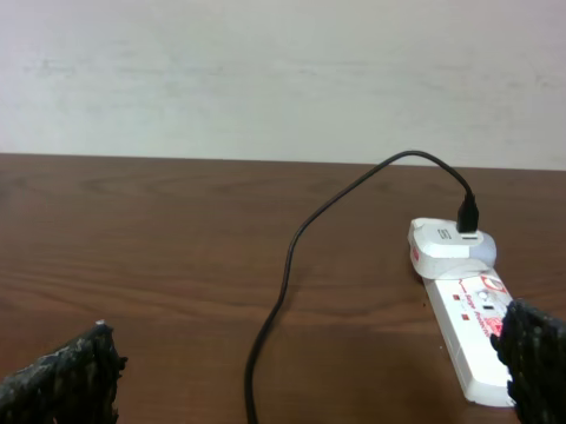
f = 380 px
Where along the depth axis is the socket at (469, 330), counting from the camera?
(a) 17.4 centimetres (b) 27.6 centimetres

(b)

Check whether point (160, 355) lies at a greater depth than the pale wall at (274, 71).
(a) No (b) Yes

(a)

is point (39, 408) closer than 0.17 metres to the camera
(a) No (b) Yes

(b)

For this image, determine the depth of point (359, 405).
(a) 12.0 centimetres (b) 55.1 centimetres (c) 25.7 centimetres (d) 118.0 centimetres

(c)

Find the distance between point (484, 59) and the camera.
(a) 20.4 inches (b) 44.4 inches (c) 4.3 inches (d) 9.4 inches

(a)

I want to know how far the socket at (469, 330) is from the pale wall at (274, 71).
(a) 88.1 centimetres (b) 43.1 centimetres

(b)

